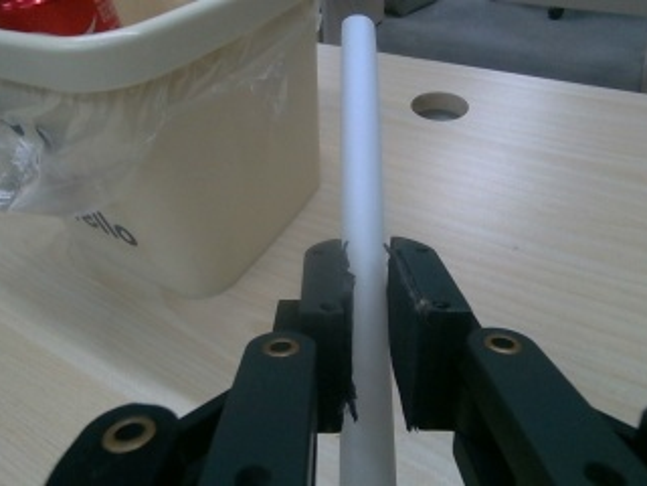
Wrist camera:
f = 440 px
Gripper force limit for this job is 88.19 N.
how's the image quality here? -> Slightly soft and low-res, but usable
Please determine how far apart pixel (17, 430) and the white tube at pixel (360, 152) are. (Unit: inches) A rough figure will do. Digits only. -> 9
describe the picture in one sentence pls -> A black two-finger gripper is around a white rod above a light wood-grain table, with a cream bin lined with clear plastic on the left.
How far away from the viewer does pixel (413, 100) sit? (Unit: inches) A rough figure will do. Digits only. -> 16
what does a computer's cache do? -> It keeps frequently used data close at hand so it can be accessed faster.
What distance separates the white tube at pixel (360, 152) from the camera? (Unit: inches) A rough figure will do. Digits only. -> 5
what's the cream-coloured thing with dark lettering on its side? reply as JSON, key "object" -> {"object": "trash bin"}
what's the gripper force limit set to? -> 88.19 N
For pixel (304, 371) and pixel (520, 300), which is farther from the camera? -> pixel (520, 300)
